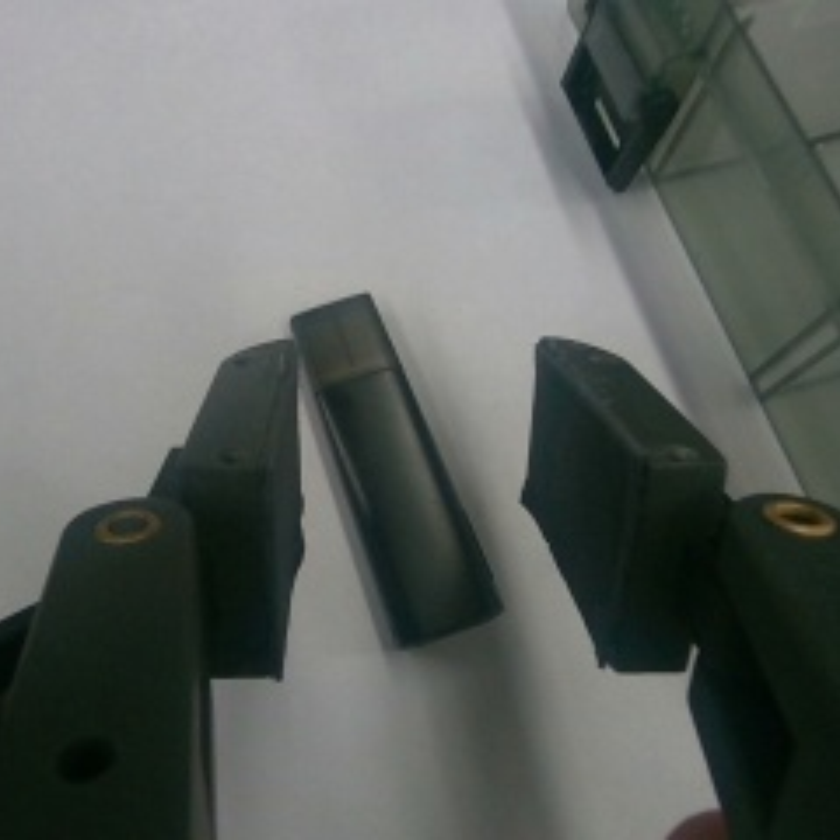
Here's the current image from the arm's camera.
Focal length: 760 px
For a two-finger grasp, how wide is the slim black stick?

Around 0.6 inches across.

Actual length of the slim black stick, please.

Somewhere around 2.3 inches.

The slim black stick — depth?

I'd say 4.9 inches.

